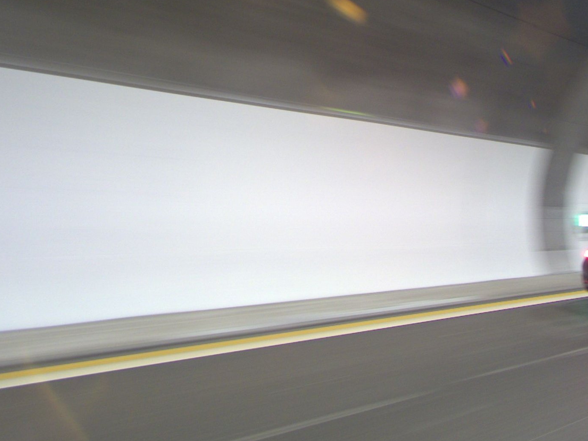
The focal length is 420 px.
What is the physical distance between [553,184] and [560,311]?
5831 mm

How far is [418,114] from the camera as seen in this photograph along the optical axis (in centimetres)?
784

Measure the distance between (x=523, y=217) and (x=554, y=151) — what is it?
1.82 m

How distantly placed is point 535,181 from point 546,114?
165 cm

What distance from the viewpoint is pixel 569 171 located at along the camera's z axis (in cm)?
1057

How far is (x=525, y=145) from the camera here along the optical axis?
948 centimetres

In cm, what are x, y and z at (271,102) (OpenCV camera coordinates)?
(-34, -179, 665)

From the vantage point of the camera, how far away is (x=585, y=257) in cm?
513

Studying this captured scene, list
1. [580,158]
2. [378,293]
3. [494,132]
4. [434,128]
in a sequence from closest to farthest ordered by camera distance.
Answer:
[378,293]
[434,128]
[494,132]
[580,158]

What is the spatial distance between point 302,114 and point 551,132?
6.74 metres

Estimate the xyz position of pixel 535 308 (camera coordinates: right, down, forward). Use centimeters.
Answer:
(378, 131, 632)

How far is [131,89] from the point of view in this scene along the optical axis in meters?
5.76

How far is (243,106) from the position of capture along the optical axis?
21.2ft

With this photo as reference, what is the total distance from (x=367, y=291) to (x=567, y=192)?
694cm

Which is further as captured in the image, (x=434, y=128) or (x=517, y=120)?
(x=517, y=120)

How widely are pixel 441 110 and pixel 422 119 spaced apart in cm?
47

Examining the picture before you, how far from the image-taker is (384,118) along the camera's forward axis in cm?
758

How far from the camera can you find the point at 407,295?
281 inches

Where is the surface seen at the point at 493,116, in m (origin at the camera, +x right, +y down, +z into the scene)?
(4.31, -2.14, 8.70)

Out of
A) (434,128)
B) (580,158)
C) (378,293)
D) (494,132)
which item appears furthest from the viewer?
(580,158)

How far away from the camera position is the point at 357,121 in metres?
7.38

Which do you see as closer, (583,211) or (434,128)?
(434,128)

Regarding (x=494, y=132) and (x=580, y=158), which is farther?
(x=580, y=158)
